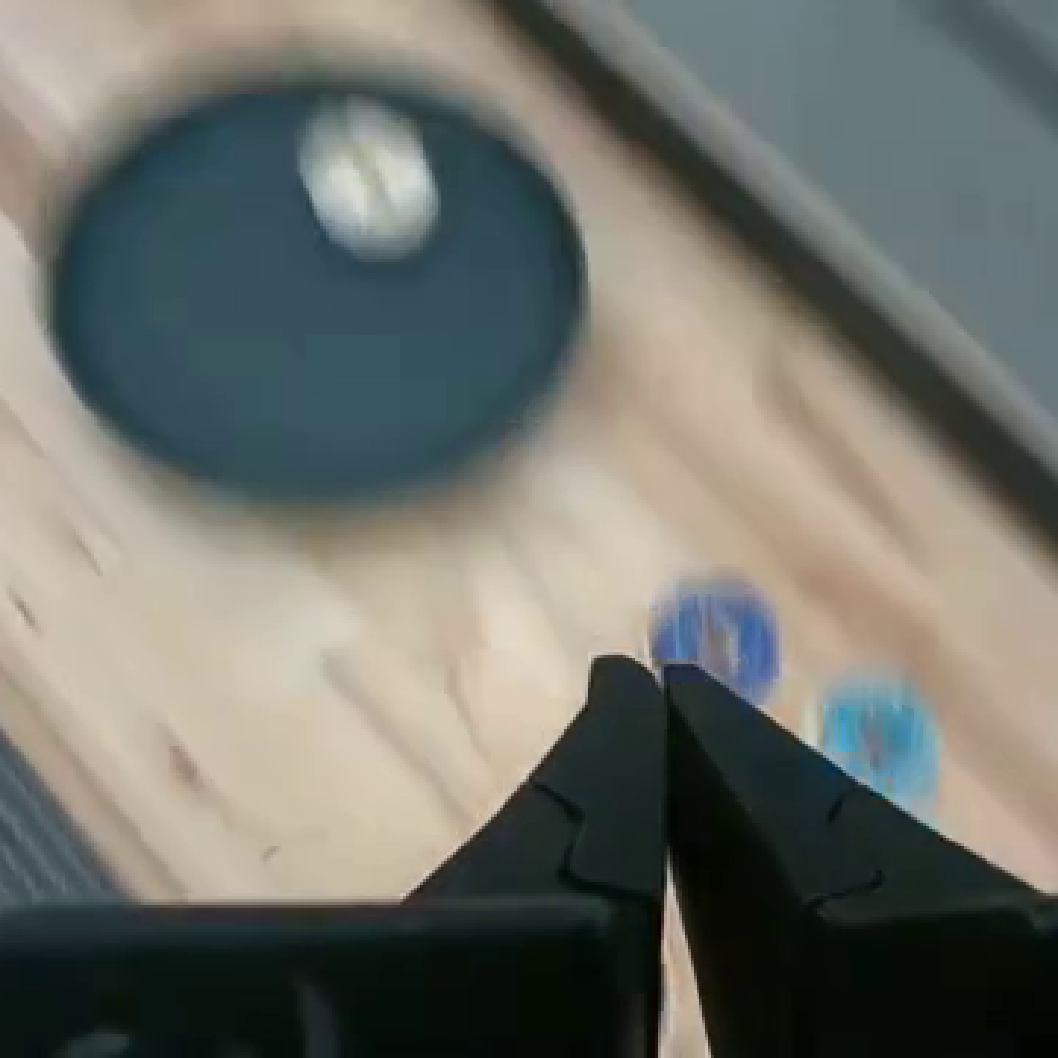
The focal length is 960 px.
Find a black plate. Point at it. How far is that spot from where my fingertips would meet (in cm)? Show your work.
Where the fingertips would meet: at (662, 699), depth ≈ 10.9 cm
Black plate: at (312, 371), depth ≈ 36.1 cm
Forward = object depth - fingertip depth = 36.1 - 10.9 = 25.2 cm
Right of the fingertips ≈ -10.7 cm
Down from the fingertips ≈ -8.0 cm
Total distance = √(forward² + right² + down²) = √(25.2² + (-10.7)² + (-8.0)²) = 28.5 cm
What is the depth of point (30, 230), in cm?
37.1
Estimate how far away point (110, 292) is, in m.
0.351
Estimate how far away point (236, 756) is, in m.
0.314
